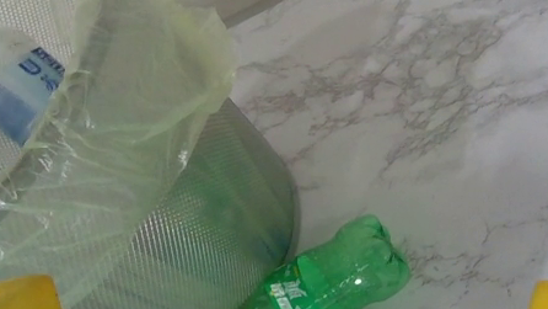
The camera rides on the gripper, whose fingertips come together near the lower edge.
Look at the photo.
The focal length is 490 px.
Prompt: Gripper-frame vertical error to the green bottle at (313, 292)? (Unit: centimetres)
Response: Go 18.9cm down.

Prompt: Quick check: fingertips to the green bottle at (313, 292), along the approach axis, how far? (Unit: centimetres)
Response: About 19.5cm, forward only.

